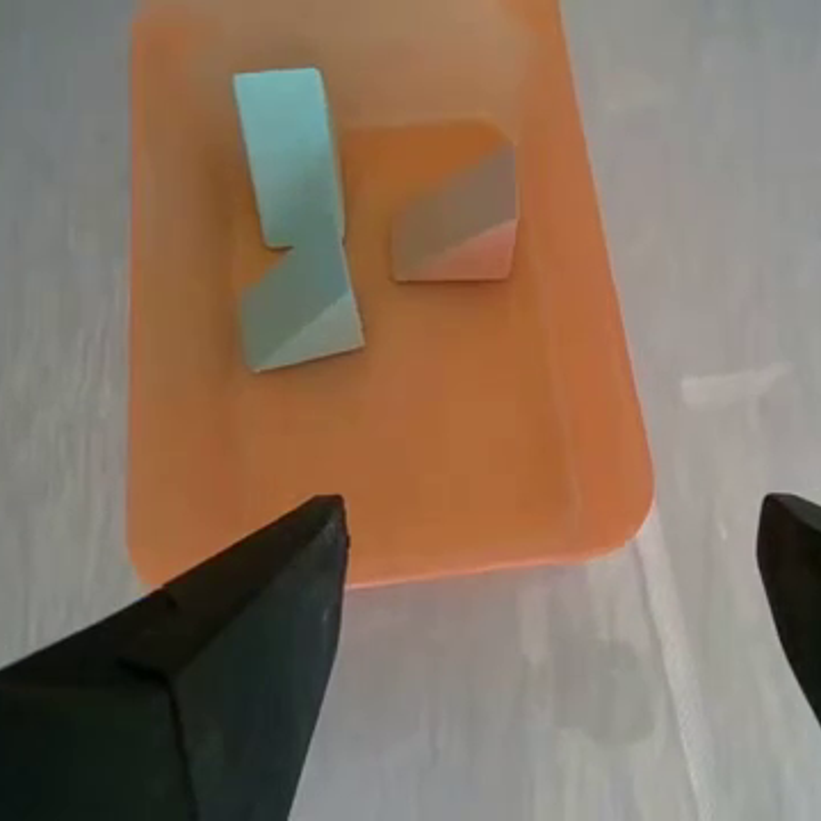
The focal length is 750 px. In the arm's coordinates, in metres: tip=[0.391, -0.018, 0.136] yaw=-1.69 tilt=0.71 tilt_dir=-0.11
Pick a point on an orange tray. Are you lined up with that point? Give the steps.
Orange tray: pixel (466, 425)
Going straight down, the gripper lands at: (512, 617)
Error right in the image ≈ -0.016 m
Error up in the image ≈ 0.063 m
Image right, in the arm's axes = (cos(yaw), sin(yaw)) = (cos(-1.69), sin(-1.69)) = (-0.119, -0.993)
Image up, in the arm's axes = (-sin(yaw), cos(yaw)) = (0.993, -0.119)
Move = error right · image right + error up · image up = -0.016 · (-0.119, -0.993) + 0.063 · (0.993, -0.119) = (0.064, 0.008) m
Target = tip + move = (0.391, -0.018) + (0.064, 0.008) = (0.455, -0.010) m
Length of the move = √(0.064² + 0.008²) = 0.064 m
Lined up (within 0.02 m)? 0.064 ≥ 0.02, so no
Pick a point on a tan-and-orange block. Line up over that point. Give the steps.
Tan-and-orange block: pixel (457, 229)
Going straight down, the gripper lands at: (512, 617)
Error right in the image ≈ -0.018 m
Error up in the image ≈ 0.121 m
Image right, in the arm's axes = (cos(yaw), sin(yaw)) = (cos(-1.69), sin(-1.69)) = (-0.119, -0.993)
Image up, in the arm's axes = (-sin(yaw), cos(yaw)) = (0.993, -0.119)
Move = error right · image right + error up · image up = -0.018 · (-0.119, -0.993) + 0.121 · (0.993, -0.119) = (0.122, 0.003) m
Target = tip + move = (0.391, -0.018) + (0.122, 0.003) = (0.513, -0.015) m
Length of the move = √(0.122² + 0.003²) = 0.122 m
Lined up before moving (within 0.02 m)? 0.122 ≥ 0.02, so no
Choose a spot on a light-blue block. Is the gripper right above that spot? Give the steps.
Light-blue block: pixel (293, 163)
Going straight down, the gripper lands at: (512, 617)
Error right in the image ≈ -0.074 m
Error up in the image ≈ 0.144 m
Image right, in the arm's axes = (cos(yaw), sin(yaw)) = (cos(-1.69), sin(-1.69)) = (-0.119, -0.993)
Image up, in the arm's axes = (-sin(yaw), cos(yaw)) = (0.993, -0.119)
Move = error right · image right + error up · image up = -0.074 · (-0.119, -0.993) + 0.144 · (0.993, -0.119) = (0.152, 0.056) m
Target = tip + move = (0.391, -0.018) + (0.152, 0.056) = (0.543, 0.038) m
Length of the move = √(0.152² + 0.056²) = 0.162 m
Lined up (within 0.02 m)? 0.162 ≥ 0.02, so no
